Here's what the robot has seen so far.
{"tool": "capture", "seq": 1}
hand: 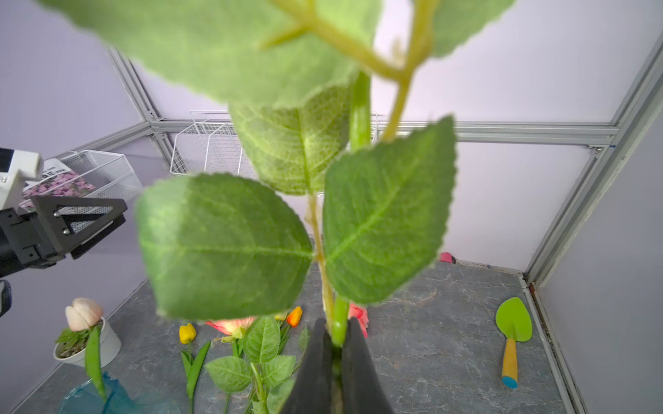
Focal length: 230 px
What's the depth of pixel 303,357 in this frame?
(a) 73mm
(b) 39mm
a
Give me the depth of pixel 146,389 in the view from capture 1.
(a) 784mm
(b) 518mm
b
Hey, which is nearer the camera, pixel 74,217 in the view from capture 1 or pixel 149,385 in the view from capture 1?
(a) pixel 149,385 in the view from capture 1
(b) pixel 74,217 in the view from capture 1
b
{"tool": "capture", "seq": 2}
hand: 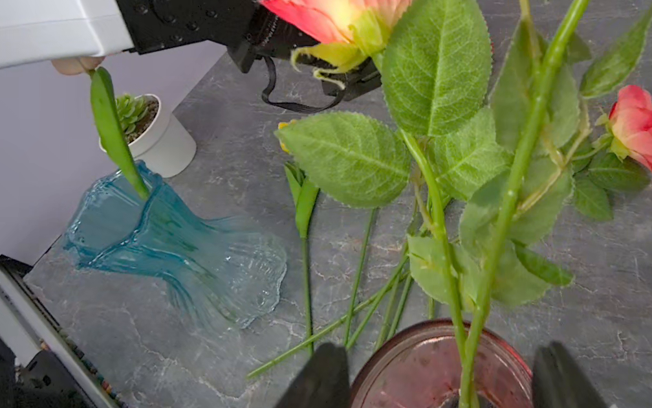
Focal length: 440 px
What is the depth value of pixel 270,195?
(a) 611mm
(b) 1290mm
a
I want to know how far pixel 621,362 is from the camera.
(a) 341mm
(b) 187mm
a
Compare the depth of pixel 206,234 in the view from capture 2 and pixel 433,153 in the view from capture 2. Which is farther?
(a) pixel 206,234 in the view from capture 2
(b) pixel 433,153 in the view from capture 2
a
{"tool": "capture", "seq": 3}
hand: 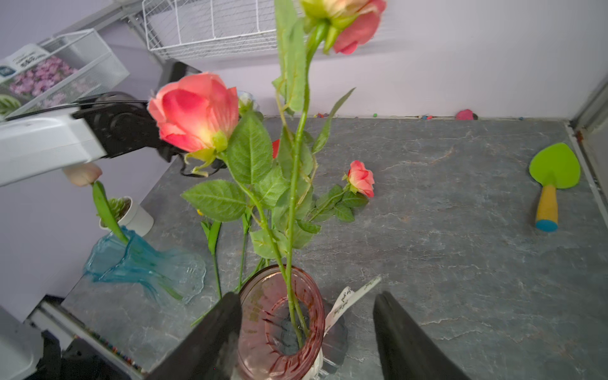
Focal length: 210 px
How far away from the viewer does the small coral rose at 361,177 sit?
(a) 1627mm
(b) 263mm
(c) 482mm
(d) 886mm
c
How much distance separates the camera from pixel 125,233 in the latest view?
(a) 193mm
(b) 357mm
b
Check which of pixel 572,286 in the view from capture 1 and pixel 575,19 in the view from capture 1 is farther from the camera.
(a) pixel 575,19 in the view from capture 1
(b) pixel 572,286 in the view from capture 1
b
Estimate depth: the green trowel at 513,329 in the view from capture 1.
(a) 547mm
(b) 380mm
a
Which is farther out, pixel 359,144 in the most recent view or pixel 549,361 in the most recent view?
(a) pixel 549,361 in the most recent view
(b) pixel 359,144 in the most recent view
b
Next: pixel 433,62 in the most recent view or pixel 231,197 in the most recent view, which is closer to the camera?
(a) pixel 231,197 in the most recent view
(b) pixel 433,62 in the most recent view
a
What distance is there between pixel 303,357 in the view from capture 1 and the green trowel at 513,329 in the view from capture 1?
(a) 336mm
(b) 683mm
b
